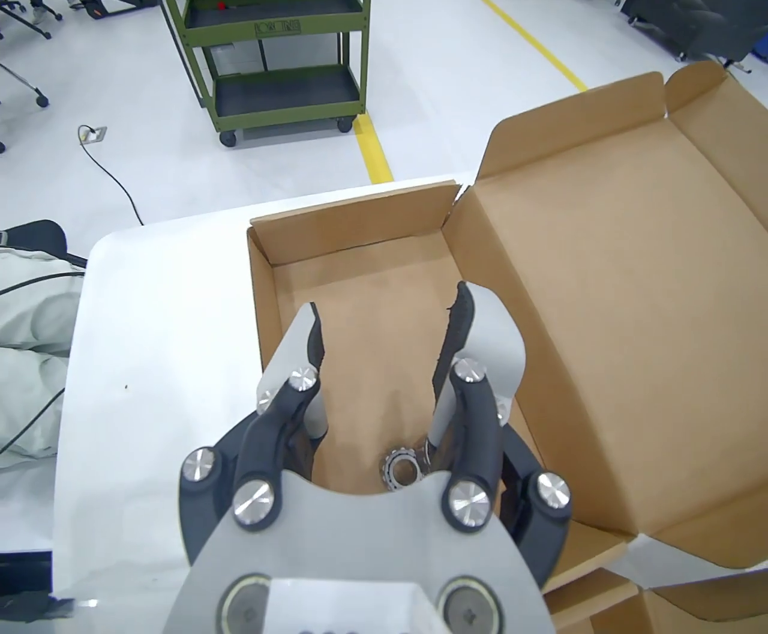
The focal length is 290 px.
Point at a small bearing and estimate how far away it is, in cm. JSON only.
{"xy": [401, 469], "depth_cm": 22.9}
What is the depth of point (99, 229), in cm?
106.3
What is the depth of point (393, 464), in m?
0.222
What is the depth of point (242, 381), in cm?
26.7
